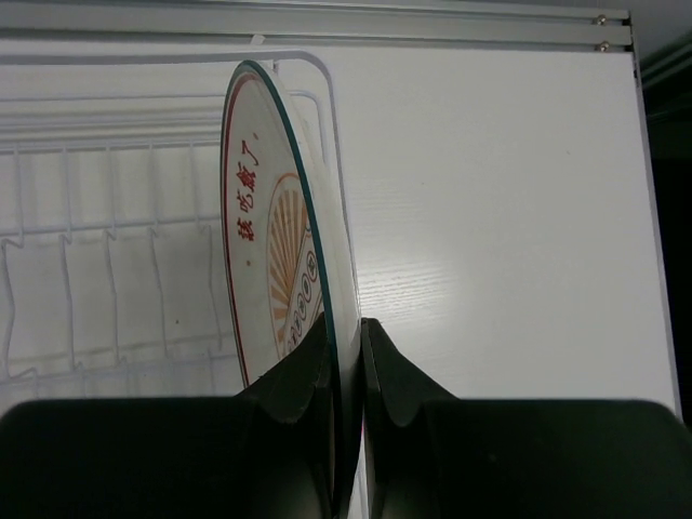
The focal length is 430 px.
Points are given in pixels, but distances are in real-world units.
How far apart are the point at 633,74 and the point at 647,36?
155 mm

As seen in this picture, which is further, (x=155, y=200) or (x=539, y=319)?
(x=539, y=319)

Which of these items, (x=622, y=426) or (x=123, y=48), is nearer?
(x=622, y=426)

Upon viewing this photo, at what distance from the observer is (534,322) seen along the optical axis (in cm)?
40.4

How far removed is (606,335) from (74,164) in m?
0.502

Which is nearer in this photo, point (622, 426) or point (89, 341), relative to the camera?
point (622, 426)

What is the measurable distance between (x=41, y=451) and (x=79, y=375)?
1.164 feet

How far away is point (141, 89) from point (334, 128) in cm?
16.2

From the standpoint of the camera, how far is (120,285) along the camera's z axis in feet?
1.093

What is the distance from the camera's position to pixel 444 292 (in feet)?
1.272

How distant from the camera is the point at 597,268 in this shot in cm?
42.2

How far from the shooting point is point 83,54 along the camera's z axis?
0.338 metres

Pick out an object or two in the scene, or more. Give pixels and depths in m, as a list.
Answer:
- orange sunburst plate (276,249): 0.206 m

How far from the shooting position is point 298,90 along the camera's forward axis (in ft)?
1.217

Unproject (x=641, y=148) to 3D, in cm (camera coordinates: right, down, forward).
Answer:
(30.3, -12.2, 44.2)

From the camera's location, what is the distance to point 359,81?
384 mm

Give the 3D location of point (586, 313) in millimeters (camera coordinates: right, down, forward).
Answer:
(229, 48, 416)

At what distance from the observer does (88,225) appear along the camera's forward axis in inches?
13.02
